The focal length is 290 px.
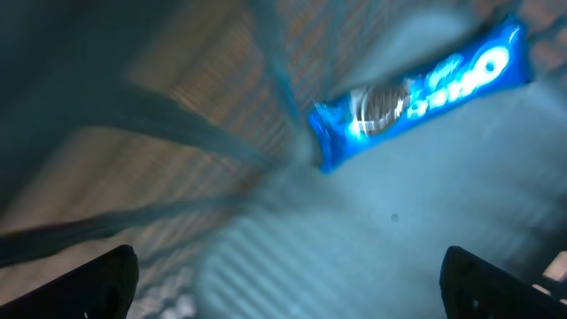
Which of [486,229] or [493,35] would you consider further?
[486,229]

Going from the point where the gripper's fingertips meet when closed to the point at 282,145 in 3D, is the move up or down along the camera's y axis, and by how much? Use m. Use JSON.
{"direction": "up", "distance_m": 0.047}

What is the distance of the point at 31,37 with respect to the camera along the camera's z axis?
29.3 cm

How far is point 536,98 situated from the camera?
9.97 inches

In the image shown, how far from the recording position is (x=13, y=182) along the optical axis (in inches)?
11.39

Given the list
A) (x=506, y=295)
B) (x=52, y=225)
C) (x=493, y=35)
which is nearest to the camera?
(x=506, y=295)

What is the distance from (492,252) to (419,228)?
0.068 m

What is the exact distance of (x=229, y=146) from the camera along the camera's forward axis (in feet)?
0.906

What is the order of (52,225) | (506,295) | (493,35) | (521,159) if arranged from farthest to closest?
(52,225), (521,159), (493,35), (506,295)

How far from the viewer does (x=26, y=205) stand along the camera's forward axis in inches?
11.35

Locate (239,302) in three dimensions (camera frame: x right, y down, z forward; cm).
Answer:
(-4.3, 13.4, 27.1)

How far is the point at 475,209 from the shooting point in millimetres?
259

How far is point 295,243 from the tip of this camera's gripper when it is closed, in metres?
0.179

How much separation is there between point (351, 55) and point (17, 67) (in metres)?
0.338

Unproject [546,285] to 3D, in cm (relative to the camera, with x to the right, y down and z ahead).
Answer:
(20.7, 9.9, 22.6)

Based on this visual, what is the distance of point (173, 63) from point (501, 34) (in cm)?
28.6

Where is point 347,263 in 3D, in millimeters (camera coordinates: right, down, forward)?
(58, 95, 265)

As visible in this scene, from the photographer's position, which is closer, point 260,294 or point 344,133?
point 344,133

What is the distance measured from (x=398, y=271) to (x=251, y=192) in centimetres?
15.4

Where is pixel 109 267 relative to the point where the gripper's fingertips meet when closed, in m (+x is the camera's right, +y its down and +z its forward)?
(-0.048, -0.004, -0.016)

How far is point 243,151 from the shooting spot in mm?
275

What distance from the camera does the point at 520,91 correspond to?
0.833 ft

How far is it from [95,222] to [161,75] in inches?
6.34

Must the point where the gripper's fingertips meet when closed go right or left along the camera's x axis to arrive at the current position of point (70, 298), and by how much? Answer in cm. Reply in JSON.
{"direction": "left", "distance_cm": 4.9}

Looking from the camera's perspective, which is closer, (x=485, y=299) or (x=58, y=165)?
(x=485, y=299)

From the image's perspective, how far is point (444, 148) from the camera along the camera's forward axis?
0.853ft

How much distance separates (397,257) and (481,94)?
0.516ft
